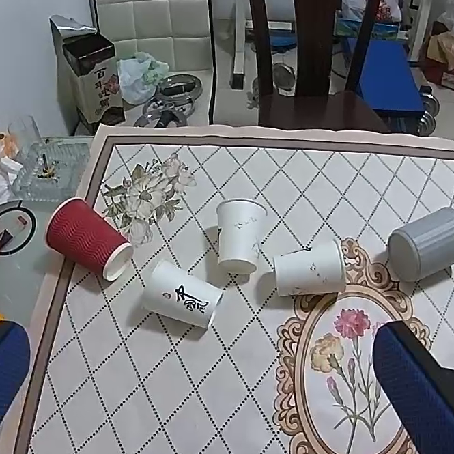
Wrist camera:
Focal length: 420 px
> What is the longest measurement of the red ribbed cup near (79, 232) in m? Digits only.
0.125
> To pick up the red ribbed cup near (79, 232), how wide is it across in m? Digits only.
0.072
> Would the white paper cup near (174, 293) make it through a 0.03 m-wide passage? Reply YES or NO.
NO
